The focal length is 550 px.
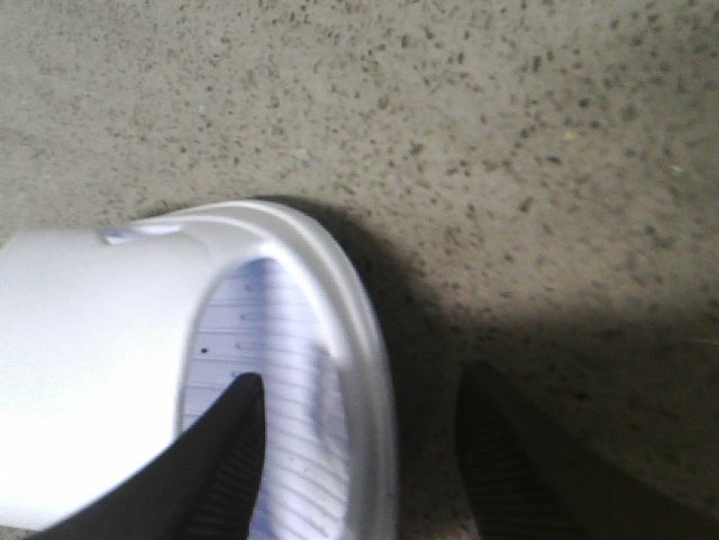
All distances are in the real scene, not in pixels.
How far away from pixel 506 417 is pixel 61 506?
11.9cm

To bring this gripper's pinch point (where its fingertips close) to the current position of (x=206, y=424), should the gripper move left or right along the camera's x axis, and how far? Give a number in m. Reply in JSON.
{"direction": "left", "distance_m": 0.026}

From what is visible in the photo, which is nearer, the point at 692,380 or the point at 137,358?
the point at 692,380

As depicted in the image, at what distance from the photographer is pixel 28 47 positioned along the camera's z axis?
11.87 inches

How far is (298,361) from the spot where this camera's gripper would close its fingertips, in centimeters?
3.0

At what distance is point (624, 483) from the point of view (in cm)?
7.1

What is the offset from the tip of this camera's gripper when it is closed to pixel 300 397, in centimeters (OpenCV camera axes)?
(-1.7, 0.3, 2.2)

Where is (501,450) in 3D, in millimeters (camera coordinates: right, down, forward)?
(22, 30, 88)

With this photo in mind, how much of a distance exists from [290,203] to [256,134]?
1.17 inches

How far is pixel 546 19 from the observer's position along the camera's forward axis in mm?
126

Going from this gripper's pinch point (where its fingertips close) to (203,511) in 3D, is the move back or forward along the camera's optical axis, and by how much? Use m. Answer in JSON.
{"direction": "back", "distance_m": 0.045}

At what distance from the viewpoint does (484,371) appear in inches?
4.27

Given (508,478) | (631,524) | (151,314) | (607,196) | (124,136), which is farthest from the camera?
(124,136)

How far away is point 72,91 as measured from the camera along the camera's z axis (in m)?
0.265

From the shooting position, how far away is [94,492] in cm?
13.6

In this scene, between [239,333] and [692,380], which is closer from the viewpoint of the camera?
[692,380]

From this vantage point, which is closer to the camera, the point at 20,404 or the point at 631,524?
the point at 631,524

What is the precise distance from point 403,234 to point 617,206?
5.1 cm

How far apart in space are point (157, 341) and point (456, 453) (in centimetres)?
7.4

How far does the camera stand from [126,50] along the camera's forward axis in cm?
23.7

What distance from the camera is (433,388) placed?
0.134 meters

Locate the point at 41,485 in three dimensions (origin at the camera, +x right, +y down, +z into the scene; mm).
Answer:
(-83, 58, 142)

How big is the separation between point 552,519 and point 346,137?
11.7 cm

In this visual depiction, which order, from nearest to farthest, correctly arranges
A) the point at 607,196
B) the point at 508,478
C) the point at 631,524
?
the point at 631,524 → the point at 508,478 → the point at 607,196

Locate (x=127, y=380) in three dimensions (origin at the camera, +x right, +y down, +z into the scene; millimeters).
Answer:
(-57, 30, 134)

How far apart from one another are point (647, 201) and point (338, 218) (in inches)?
3.13

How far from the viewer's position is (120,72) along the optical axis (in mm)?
239
